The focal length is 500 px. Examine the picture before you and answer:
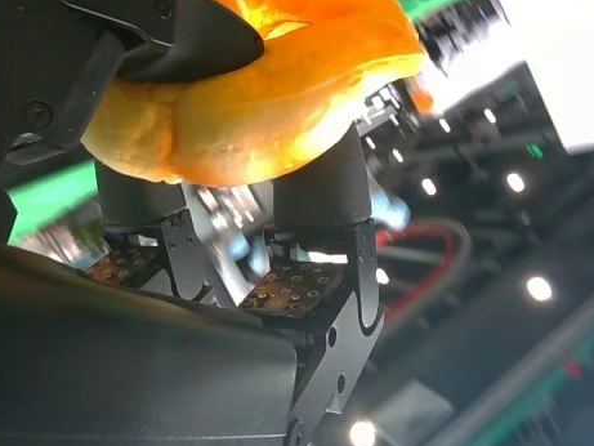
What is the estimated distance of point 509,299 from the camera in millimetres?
3758

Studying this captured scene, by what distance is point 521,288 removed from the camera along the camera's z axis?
3777 mm

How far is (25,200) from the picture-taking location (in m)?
0.781

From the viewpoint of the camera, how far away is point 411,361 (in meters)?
3.798
